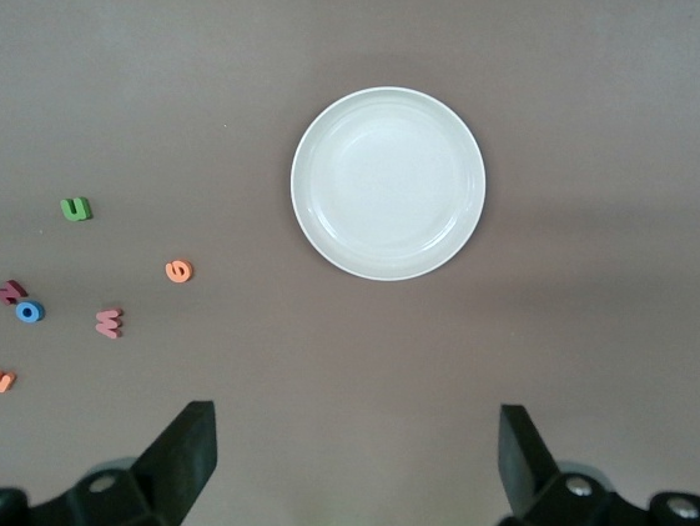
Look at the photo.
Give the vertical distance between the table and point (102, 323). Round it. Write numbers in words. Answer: Zero inches
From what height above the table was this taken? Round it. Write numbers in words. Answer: Twenty inches
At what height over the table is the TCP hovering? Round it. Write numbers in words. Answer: Fifteen inches
